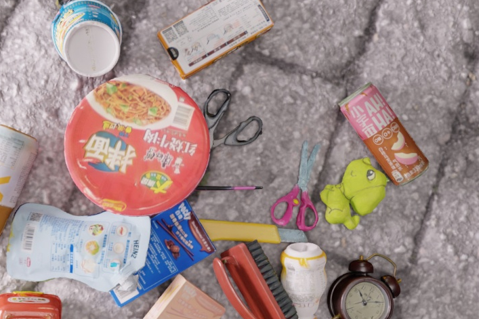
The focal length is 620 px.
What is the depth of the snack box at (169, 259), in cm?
86.0
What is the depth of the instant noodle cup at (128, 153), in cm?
84.4
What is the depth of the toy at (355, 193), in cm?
88.9
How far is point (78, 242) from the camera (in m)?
0.82
